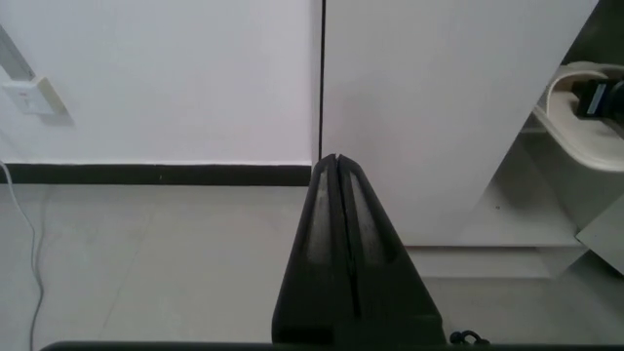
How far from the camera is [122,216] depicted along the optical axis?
0.712 meters

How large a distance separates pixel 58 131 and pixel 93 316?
38.8 cm

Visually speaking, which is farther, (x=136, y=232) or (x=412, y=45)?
(x=136, y=232)

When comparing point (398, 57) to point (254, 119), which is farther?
point (254, 119)

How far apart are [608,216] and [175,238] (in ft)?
2.579

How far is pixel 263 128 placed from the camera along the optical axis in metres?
0.657

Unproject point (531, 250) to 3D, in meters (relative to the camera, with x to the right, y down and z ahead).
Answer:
(0.467, 0.149, 0.659)

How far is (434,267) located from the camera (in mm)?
641

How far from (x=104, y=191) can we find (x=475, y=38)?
81.2 cm

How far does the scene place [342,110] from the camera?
0.338 meters

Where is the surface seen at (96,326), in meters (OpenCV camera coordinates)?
(-0.394, 0.269, 0.575)

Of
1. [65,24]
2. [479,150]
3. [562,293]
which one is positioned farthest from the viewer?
[562,293]

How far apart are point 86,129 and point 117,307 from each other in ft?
1.213

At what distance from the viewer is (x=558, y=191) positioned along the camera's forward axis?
595mm

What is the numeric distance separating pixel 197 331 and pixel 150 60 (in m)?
0.493

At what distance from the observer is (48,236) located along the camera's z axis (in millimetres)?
683

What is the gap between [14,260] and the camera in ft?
2.131

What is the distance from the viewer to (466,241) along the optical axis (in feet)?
1.760

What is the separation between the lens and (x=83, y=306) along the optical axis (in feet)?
1.955

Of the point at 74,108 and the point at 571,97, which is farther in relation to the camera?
the point at 74,108

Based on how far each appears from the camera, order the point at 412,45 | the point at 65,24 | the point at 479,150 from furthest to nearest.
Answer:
the point at 65,24, the point at 479,150, the point at 412,45

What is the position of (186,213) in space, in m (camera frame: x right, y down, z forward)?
(-0.281, 0.076, 0.718)

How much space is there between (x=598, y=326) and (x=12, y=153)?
1.261m
